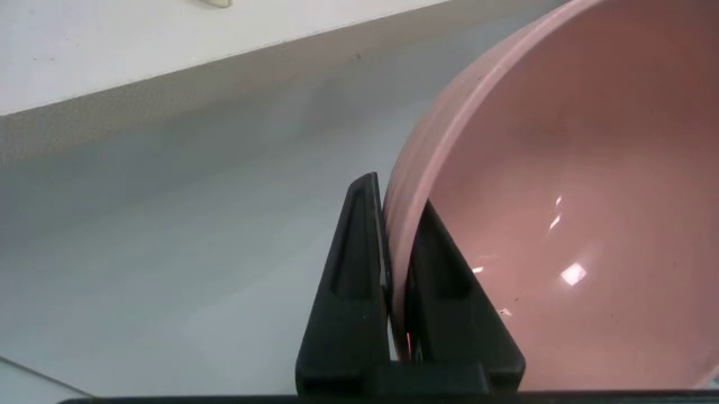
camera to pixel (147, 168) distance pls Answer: 19.0 cm.
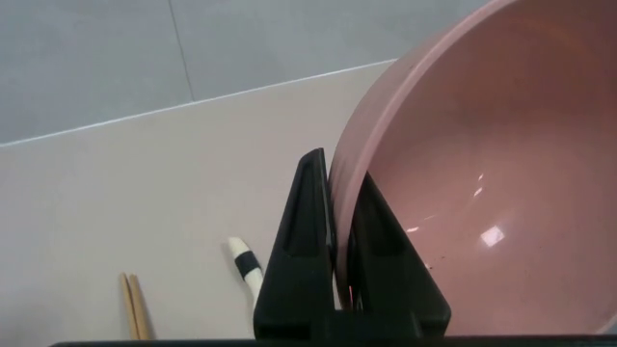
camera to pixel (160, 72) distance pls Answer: 56.3 cm.
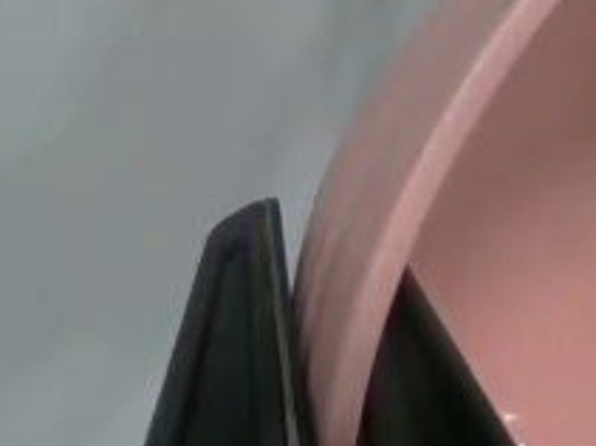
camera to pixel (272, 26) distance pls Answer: 20.6 cm.
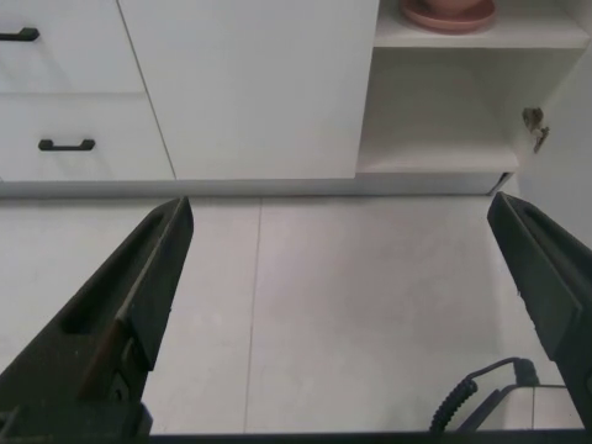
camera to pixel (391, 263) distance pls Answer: 89.5 cm.
